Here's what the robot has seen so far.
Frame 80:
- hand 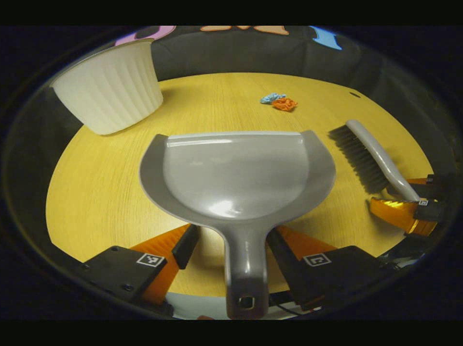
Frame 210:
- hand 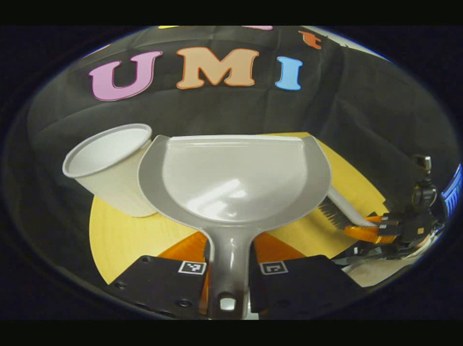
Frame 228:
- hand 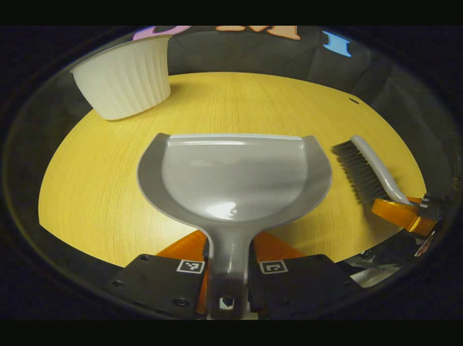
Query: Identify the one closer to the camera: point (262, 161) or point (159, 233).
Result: point (159, 233)
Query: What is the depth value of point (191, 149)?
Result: 18.0 centimetres
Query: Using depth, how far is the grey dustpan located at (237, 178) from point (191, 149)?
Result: 6.8 centimetres
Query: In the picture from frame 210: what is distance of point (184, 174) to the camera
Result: 17.7 centimetres
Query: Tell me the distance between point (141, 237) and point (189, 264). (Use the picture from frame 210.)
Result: 30.5 centimetres
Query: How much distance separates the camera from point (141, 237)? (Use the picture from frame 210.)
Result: 28.6 centimetres
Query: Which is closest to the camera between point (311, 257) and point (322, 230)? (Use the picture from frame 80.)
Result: point (311, 257)
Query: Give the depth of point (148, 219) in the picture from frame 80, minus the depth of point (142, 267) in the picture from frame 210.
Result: 9.6 centimetres
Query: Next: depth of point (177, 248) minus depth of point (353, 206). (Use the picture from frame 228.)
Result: -5.0 centimetres
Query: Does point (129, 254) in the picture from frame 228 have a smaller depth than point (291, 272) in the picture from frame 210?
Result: no
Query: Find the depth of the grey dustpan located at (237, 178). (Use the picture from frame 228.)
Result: 16.2 centimetres
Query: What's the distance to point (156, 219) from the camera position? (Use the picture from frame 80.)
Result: 15.6 centimetres
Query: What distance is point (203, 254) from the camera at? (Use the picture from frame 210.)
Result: 8.9 centimetres
